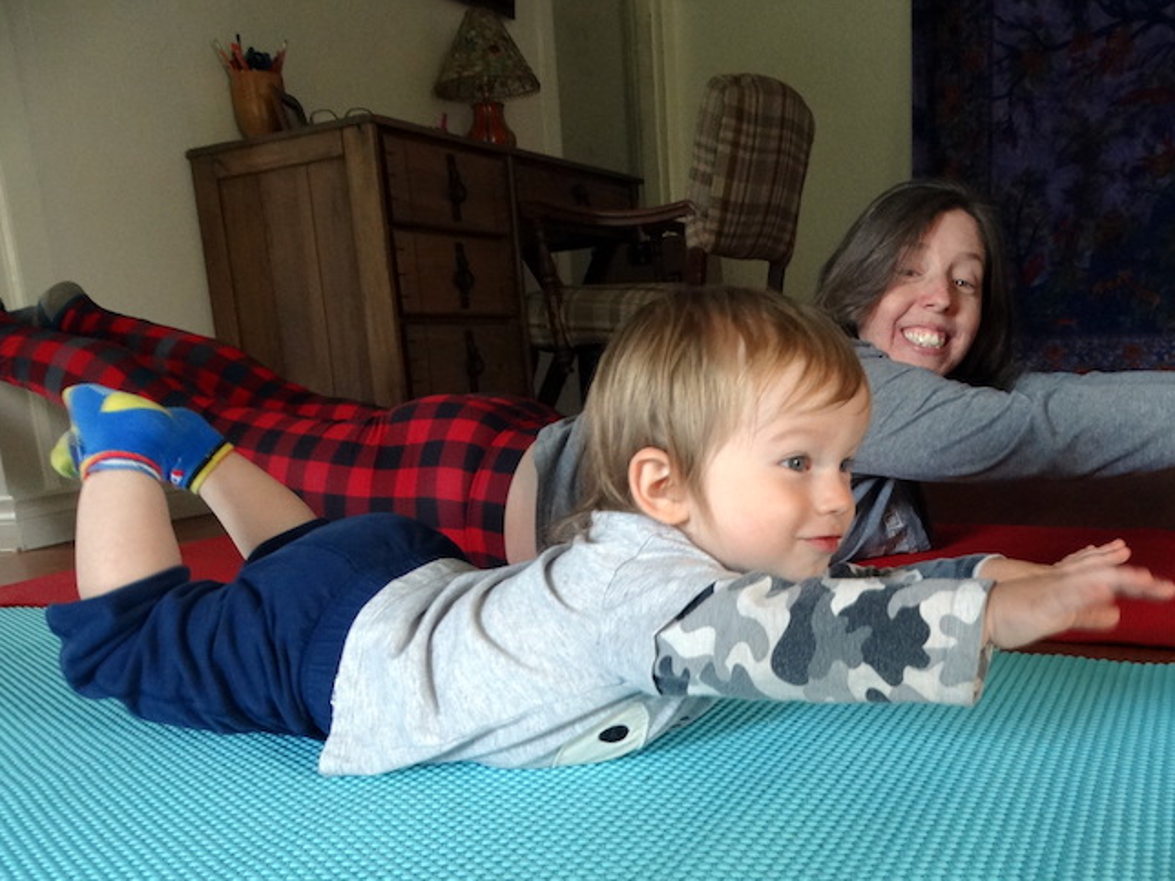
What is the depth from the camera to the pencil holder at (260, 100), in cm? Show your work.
Opposite edges: (256, 70), (256, 138)
True span across the view ≈ 14.7 cm
Span in pixels = 138 − 70 = 68 px
Focal length ≈ 1060 px
Depth = focal length × true span ÷ span in pixels = 1060 × 14.7 ÷ 68 = 229.1 cm
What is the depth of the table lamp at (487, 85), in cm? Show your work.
Opposite edges: (470, 7), (511, 147)
True span across the view ≈ 38.2 cm
Span in pixels = √((511 − 470)² + (147 − 7)²) = 146 px
Depth = focal length × true span ÷ span in pixels = 1060 × 38.2 ÷ 146 = 277.3 cm
